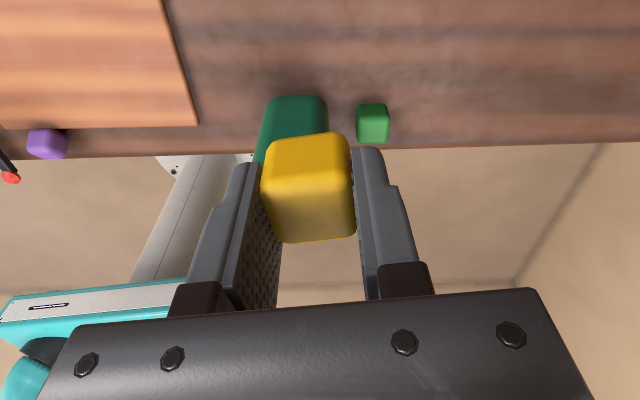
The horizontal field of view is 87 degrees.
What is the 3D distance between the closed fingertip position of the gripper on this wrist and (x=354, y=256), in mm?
1745

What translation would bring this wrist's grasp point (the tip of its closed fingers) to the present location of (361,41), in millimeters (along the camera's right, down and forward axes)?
(42, -148, 190)

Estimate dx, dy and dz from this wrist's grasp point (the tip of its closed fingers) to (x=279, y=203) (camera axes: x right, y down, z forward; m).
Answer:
(-0.011, 0.004, -0.021)

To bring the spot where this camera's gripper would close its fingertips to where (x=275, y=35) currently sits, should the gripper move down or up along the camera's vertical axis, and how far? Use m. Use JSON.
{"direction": "up", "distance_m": 0.152}

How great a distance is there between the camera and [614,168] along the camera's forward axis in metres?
1.284

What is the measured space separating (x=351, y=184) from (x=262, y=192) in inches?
1.15

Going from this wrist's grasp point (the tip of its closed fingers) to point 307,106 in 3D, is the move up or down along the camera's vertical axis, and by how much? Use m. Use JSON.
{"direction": "up", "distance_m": 0.087}

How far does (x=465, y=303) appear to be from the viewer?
6.3 centimetres

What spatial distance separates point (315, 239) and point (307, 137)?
0.123 feet

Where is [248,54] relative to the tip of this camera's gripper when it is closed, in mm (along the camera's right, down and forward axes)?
(-67, -140, 199)

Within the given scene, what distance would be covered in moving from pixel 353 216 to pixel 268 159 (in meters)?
0.036

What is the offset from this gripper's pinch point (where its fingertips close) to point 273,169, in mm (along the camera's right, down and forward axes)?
(-13, -8, -18)

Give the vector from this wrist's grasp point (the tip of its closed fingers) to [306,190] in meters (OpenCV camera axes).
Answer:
(-0.002, 0.000, -0.023)

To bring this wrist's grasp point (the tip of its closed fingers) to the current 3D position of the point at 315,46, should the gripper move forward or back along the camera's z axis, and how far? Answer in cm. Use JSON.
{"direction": "forward", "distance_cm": 19.4}

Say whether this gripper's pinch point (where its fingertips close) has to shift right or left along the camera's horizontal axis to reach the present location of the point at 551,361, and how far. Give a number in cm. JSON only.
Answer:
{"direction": "right", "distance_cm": 3.9}

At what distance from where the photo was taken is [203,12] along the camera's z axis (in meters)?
0.305

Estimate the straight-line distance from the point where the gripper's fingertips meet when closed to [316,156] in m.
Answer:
0.021

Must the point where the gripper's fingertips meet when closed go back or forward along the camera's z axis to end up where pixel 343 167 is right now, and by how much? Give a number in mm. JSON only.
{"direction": "back", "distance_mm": 22}

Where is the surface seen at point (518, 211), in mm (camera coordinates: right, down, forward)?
(938, 54, 1597)

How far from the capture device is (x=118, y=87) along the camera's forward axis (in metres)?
0.343
